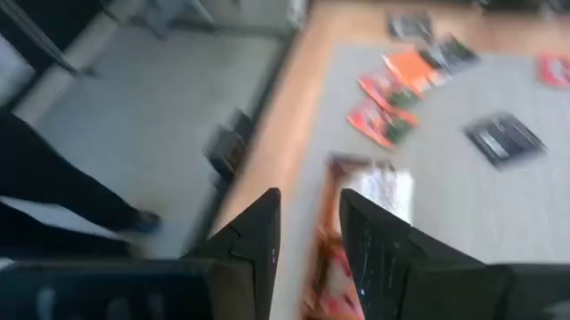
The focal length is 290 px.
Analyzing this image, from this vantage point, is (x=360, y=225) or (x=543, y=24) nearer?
(x=360, y=225)

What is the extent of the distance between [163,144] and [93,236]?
629 millimetres

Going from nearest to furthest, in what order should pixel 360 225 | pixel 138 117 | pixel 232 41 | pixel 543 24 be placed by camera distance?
pixel 360 225 < pixel 543 24 < pixel 138 117 < pixel 232 41

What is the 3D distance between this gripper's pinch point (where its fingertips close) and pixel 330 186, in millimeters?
226

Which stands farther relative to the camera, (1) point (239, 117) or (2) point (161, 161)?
(2) point (161, 161)

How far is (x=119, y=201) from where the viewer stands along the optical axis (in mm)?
1069

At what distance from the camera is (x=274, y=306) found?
307mm

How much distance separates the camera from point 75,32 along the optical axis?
6.129ft

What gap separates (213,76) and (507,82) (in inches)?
61.03

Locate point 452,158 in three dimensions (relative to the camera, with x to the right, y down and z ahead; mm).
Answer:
(221, -2, 372)

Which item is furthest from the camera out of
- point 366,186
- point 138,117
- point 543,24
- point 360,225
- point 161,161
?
point 138,117

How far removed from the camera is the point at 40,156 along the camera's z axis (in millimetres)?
740

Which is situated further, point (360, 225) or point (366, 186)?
point (366, 186)

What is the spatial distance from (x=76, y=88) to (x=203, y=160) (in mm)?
1122

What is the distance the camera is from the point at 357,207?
0.088 metres

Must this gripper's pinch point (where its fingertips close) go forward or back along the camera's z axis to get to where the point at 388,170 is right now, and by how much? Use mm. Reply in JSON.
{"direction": "forward", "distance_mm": 205}

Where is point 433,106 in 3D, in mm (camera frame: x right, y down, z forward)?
(221, -79, 420)

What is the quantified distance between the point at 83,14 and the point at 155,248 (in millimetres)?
1724

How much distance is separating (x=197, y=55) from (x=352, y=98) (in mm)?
1652

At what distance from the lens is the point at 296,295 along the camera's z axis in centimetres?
31.0

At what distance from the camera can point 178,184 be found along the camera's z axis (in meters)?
1.351

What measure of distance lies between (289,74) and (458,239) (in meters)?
0.345

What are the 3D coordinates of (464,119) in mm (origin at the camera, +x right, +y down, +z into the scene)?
(256, -57, 401)

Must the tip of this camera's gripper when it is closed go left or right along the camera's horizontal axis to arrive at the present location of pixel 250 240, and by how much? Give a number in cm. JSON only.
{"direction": "left", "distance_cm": 1.8}

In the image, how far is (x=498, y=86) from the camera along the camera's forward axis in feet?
1.397

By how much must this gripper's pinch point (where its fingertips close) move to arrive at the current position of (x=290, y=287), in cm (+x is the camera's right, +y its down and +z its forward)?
(-0.3, 12.2, 20.6)

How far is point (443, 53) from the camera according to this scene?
1.542ft
